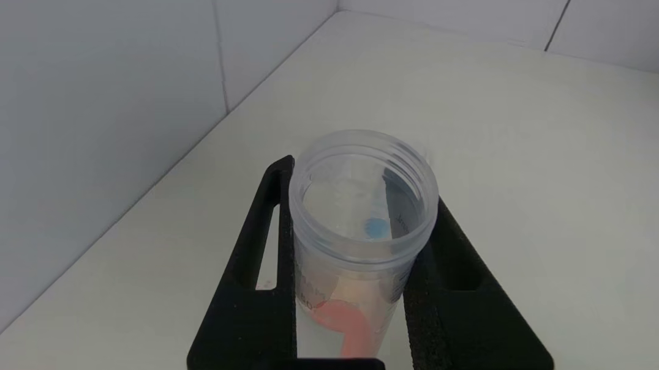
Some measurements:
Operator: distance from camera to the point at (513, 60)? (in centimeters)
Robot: 66.5
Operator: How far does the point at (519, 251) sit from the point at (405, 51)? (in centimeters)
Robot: 40.2
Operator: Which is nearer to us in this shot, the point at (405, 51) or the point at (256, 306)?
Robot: point at (256, 306)
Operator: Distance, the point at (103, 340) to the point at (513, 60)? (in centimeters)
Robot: 68.7
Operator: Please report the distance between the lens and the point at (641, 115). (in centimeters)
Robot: 56.8
